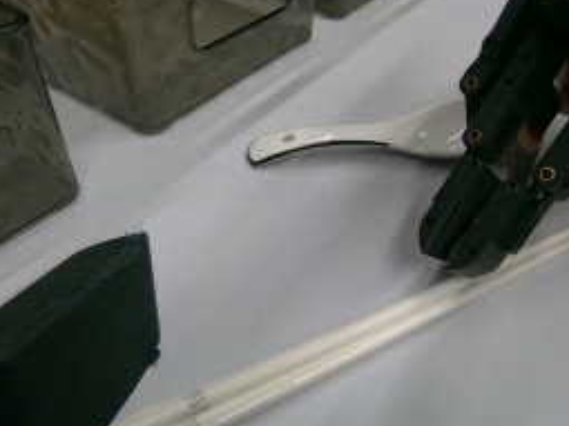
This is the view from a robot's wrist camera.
Which of the white ceramic spoon at pixel (355, 141) or the point at (123, 424) is the shorter distance from the camera?
=> point at (123, 424)
Work out which of the point at (536, 235) and the point at (492, 81) is closer to the camera.
=> point at (492, 81)
how far behind the point at (532, 54), depth-wise, is the point at (427, 141)? (in cm) Just the number.
=> 7.9
Find the distance between the point at (79, 47) and the camera. (in cm) Just the number.
=> 24.0
Estimate the distance from the camera to the point at (331, 195). (in cm) Just the number.
=> 22.8
Tell me how far it is between the point at (536, 235) and the white ceramic spoon at pixel (355, 141). (in cm) Just the number.
=> 9.7
Roughly how far is the point at (492, 81) from the point at (427, 141) in the actual scene? (in cm) Just the number.
=> 7.0
Kindly provide the distance between the point at (123, 424) and the point at (79, 47). (in cm) Just the number.
=> 17.2
